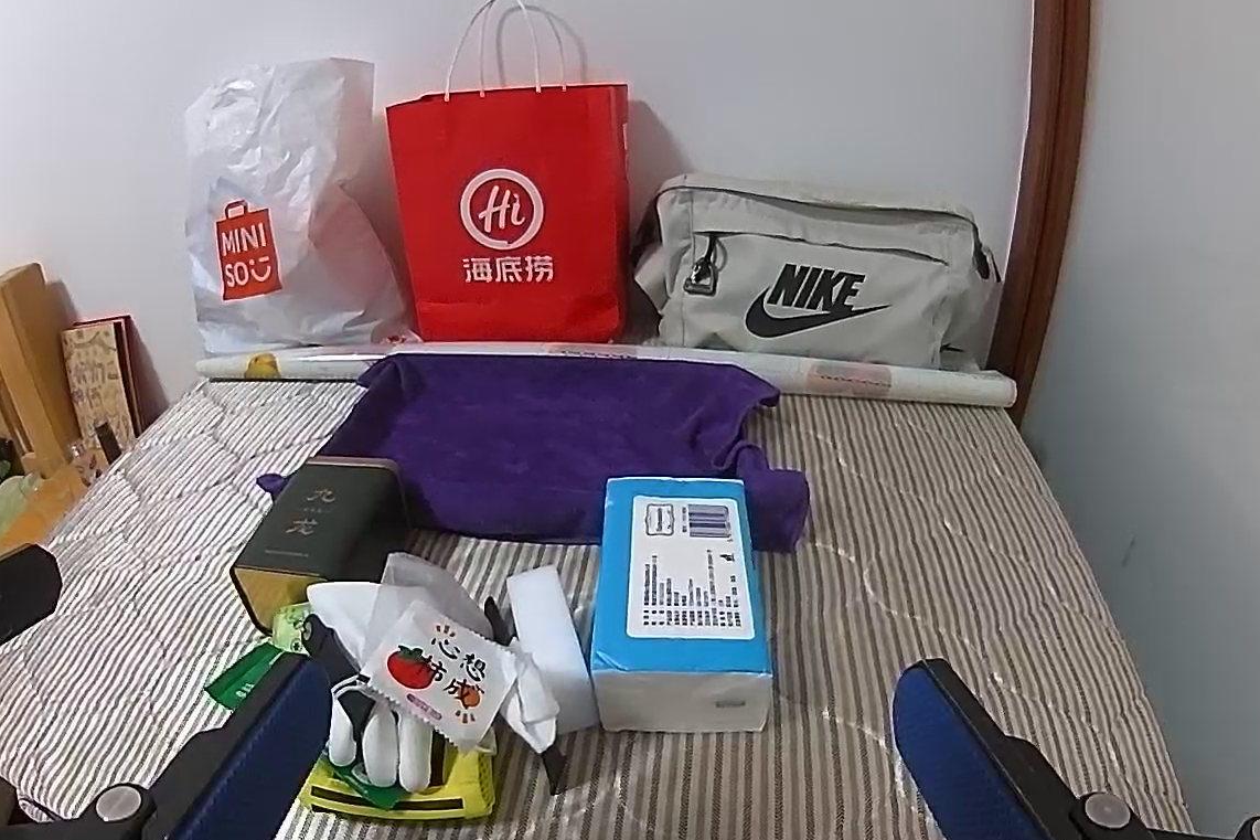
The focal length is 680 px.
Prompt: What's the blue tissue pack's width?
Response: 0.088 m

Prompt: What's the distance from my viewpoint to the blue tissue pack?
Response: 0.327 m

